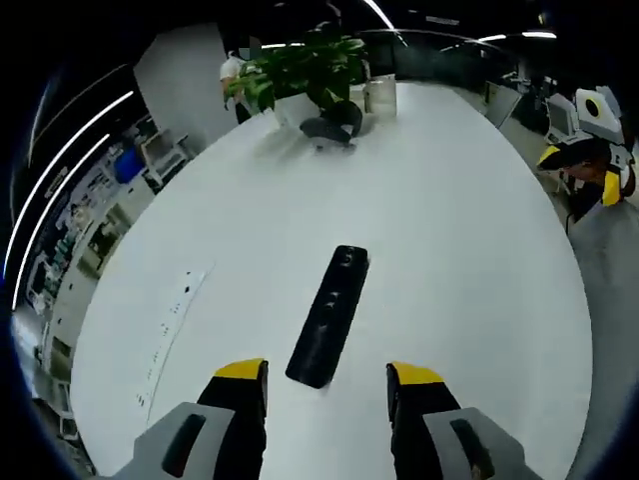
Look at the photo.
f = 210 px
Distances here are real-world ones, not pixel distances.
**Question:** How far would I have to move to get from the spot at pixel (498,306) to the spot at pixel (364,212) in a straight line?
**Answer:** ~8.2 inches

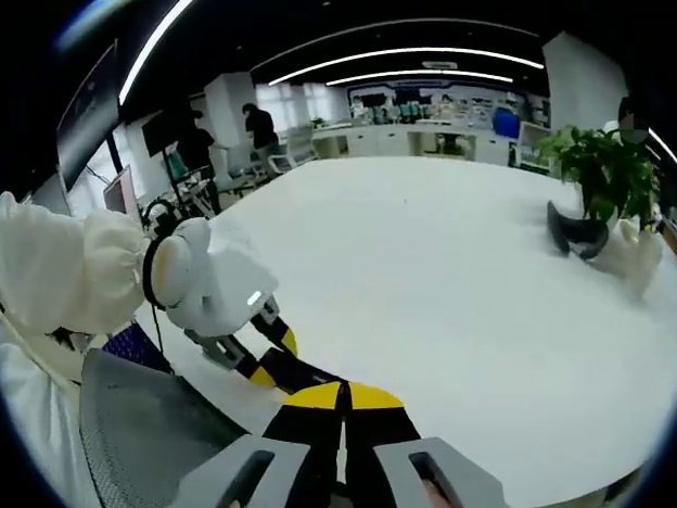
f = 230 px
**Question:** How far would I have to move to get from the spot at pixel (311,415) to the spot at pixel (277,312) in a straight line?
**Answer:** ~6.9 inches

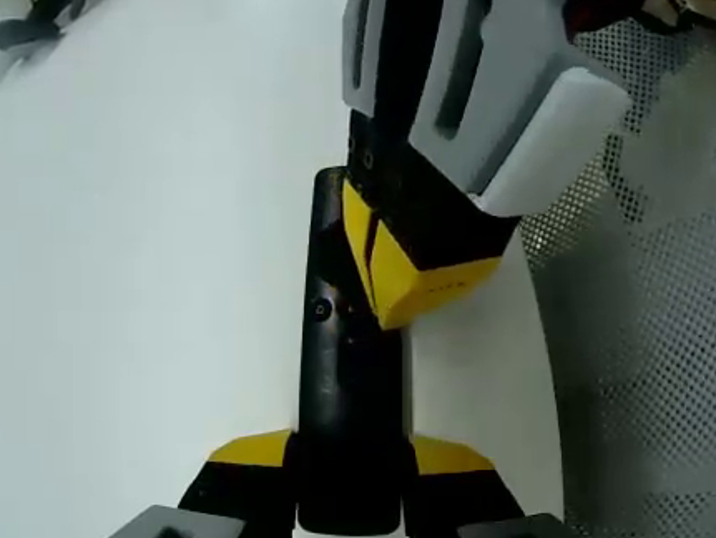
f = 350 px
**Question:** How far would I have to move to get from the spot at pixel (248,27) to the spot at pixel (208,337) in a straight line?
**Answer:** ~9.4 inches

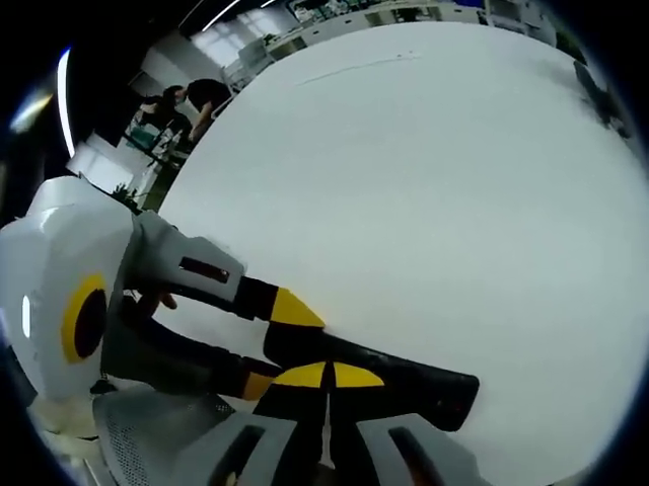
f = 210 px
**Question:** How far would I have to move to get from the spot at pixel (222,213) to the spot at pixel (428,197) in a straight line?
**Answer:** ~10.5 inches

